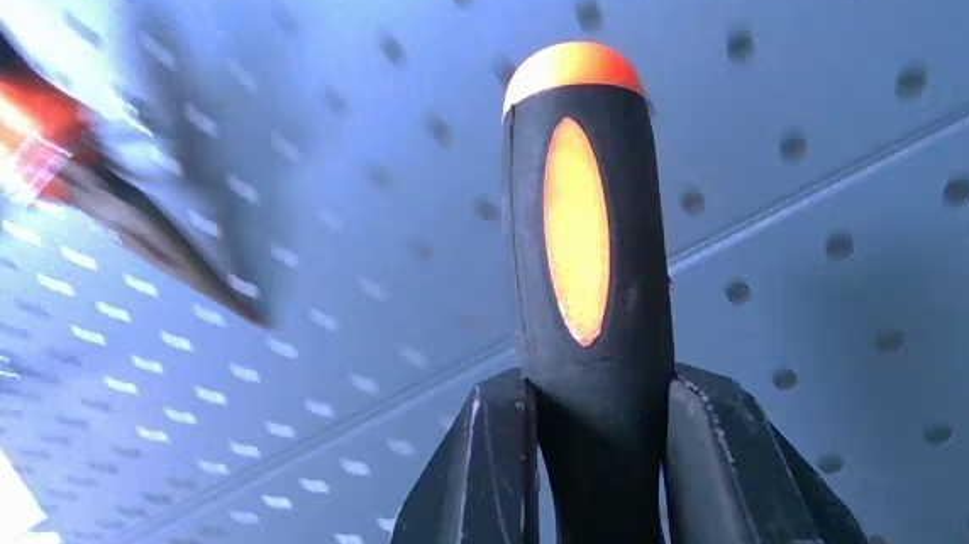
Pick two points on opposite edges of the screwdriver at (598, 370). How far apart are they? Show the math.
True span ~ 2.0 cm
Edges: (526, 377), (672, 364)
Span in pixels = sqrt((672 - 526)**2 + (377 - 364)**2) = 147 px
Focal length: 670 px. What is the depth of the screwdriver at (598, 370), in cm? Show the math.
Distance = focal length * true span / span in pixels = 670 * 2.0 / 147 = 9.1 cm
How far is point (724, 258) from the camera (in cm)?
15.3
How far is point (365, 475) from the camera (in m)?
0.23
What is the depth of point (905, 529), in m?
0.16
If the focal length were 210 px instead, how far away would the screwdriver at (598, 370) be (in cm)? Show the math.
Distance = focal length * true span / span in pixels = 210 * 2.0 / 147 = 2.9 cm
